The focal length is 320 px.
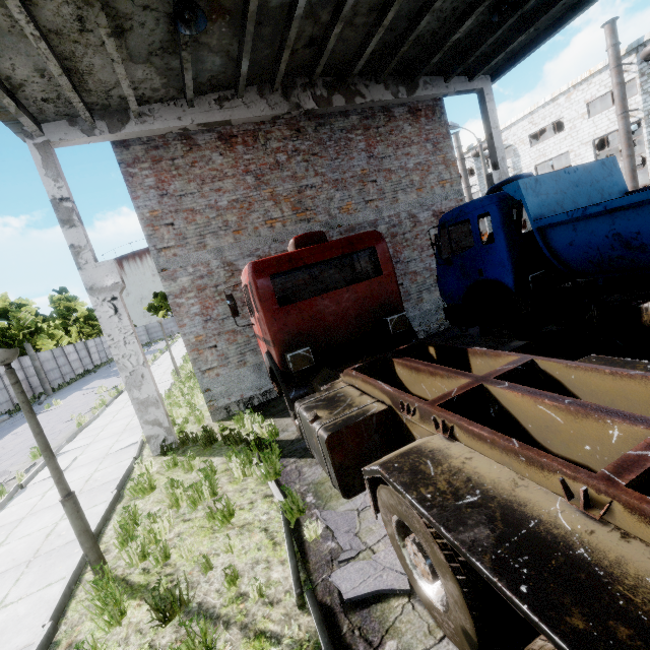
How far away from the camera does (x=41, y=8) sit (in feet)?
16.1

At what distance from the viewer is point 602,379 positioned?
2.83m

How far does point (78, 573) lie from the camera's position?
465 cm

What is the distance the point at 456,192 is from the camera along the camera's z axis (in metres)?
11.8

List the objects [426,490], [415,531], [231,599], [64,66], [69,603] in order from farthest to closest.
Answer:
1. [64,66]
2. [69,603]
3. [231,599]
4. [415,531]
5. [426,490]

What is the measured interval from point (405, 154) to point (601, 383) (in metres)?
10.3

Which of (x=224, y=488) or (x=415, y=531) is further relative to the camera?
(x=224, y=488)

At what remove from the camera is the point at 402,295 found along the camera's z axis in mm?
11211

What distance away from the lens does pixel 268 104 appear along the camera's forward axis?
8695mm

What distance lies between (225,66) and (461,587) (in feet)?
32.6

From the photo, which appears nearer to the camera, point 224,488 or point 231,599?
point 231,599

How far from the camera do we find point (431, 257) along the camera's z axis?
11523 mm

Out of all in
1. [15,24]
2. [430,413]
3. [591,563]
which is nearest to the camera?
[591,563]

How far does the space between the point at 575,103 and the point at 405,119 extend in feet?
73.5

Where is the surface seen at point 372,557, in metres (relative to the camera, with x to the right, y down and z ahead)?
(0.52, 2.56, 3.59)

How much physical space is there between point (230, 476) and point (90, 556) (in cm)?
225

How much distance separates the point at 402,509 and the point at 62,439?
14.6 metres

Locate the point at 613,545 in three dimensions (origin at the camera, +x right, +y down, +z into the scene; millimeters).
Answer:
(1420, 1086, 1598)

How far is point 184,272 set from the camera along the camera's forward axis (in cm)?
890

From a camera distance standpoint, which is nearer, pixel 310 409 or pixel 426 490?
pixel 426 490

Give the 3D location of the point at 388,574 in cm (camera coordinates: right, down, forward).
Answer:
(64, 253, 330)

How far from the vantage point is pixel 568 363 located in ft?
10.1

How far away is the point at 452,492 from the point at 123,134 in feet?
31.8
